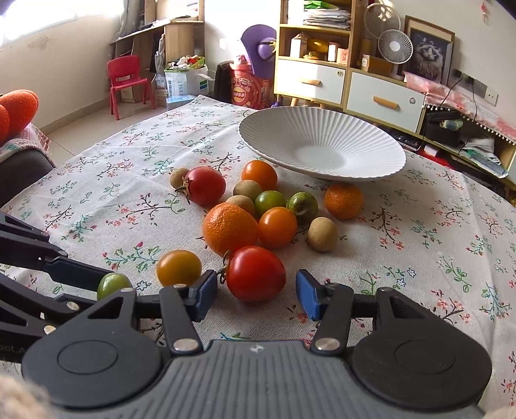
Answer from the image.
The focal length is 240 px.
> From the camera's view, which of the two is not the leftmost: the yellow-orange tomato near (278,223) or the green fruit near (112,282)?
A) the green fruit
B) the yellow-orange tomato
B
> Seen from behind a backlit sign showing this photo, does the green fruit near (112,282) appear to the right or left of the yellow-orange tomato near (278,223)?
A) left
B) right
B
